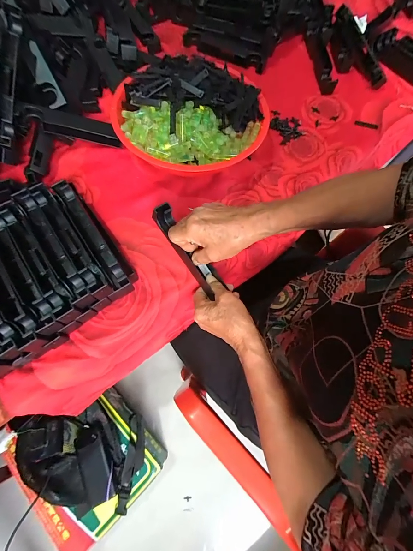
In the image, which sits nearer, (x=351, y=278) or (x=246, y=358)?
(x=351, y=278)

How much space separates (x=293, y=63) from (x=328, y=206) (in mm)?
499

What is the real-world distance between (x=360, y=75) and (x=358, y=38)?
105 mm

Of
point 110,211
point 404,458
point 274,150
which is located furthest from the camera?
point 274,150

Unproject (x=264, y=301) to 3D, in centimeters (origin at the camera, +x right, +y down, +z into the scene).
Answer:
(12.3, 5.5, 54.9)

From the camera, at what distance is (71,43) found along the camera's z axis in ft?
1.601

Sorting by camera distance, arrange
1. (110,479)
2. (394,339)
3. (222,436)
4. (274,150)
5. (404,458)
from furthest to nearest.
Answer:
(110,479)
(274,150)
(222,436)
(394,339)
(404,458)

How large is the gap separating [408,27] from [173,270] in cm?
87.3

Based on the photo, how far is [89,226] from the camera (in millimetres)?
378

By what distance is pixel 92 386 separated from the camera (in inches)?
15.73

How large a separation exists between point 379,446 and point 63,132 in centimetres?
56.7

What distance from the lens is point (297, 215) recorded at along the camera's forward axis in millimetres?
307

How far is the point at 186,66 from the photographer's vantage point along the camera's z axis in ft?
1.384

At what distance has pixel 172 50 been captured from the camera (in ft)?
2.004

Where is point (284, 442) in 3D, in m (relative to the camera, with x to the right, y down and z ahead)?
(0.081, 0.174, 0.271)

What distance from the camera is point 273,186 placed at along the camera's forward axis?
1.530 ft

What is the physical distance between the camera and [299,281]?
0.409 m

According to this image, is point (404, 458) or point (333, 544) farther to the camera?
point (333, 544)

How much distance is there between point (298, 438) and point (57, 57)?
71.7 cm

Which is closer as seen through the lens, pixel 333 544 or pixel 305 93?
pixel 333 544

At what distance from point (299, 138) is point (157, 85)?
28.7 cm

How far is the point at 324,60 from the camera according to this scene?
1.860ft

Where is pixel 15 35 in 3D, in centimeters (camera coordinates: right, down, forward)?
(-28.7, -36.2, 39.3)
